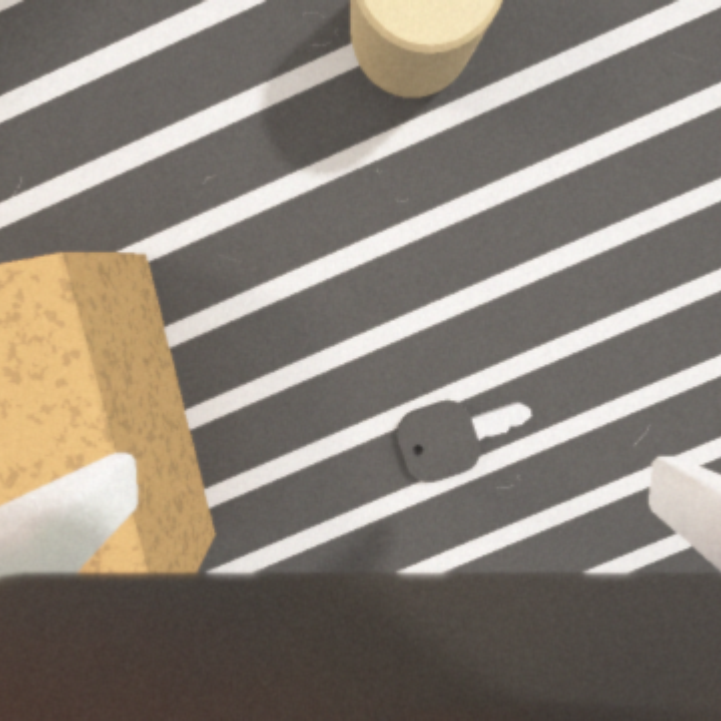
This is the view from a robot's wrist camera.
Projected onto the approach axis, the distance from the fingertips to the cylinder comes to 1.6 inches.
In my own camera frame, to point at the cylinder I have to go up.
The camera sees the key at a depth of 8.6 inches.
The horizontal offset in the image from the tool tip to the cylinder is 0.3 inches right.
